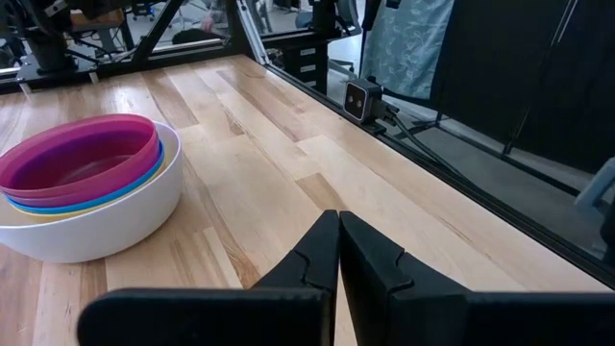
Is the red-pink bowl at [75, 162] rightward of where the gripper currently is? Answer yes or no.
No.
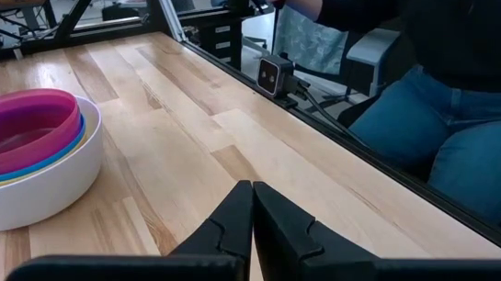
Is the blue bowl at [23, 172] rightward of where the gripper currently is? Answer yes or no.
No.
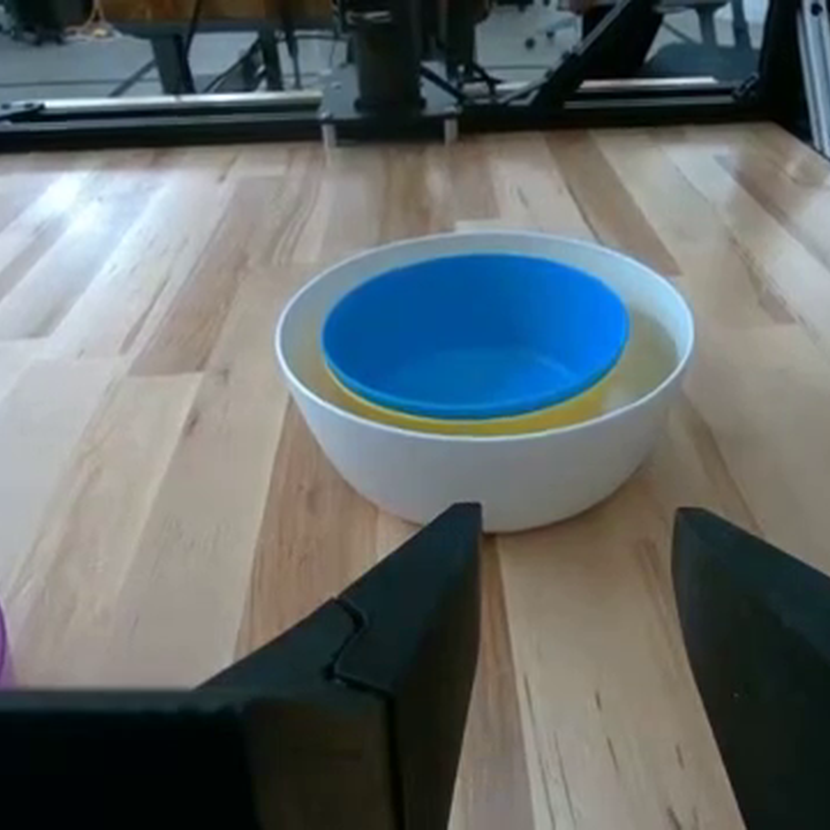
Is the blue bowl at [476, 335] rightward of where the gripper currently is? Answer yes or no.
No.
